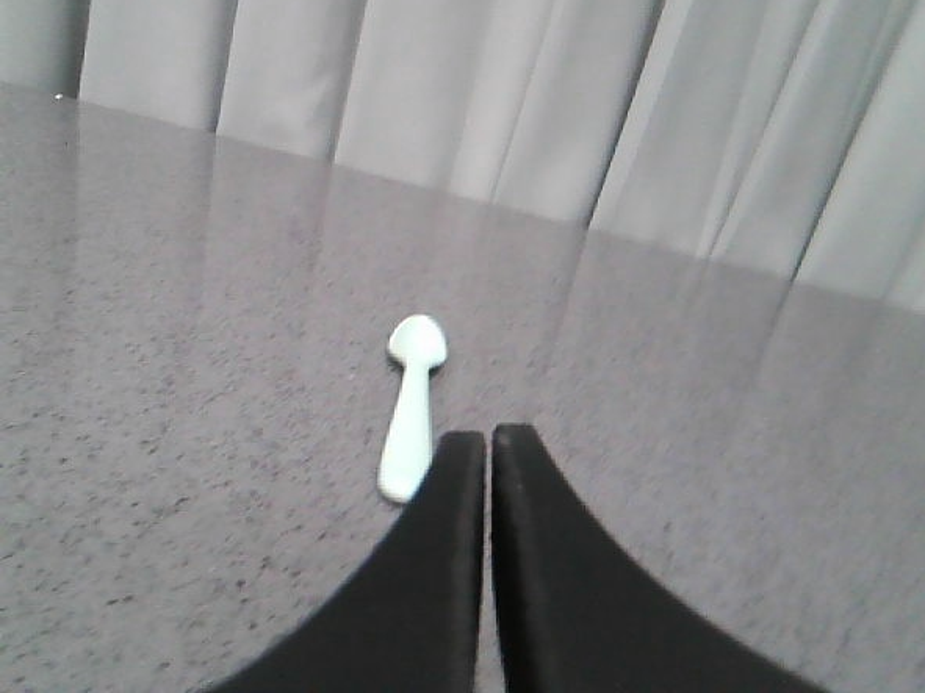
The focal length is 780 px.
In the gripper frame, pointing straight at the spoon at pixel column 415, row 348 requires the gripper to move down.
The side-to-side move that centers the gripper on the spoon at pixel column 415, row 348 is 3 centimeters left.
